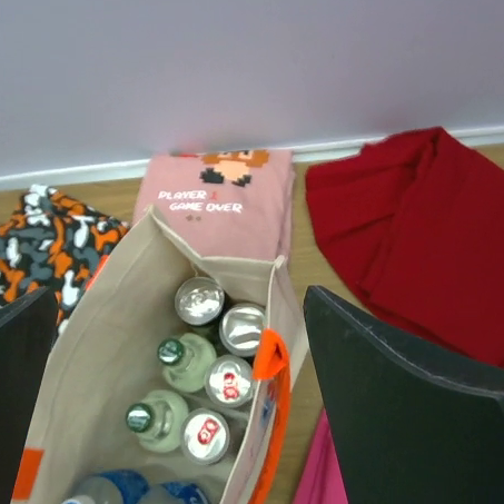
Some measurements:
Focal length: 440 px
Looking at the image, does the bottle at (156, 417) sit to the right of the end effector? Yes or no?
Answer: no
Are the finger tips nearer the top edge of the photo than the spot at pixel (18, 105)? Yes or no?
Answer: no
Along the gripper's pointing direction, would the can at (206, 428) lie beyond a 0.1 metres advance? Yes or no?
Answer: no
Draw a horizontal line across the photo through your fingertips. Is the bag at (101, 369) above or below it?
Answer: below
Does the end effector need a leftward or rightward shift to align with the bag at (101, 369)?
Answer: left
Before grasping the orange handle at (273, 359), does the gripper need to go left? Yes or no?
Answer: no
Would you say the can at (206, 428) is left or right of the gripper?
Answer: right
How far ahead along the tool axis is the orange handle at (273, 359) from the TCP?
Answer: 62 millimetres
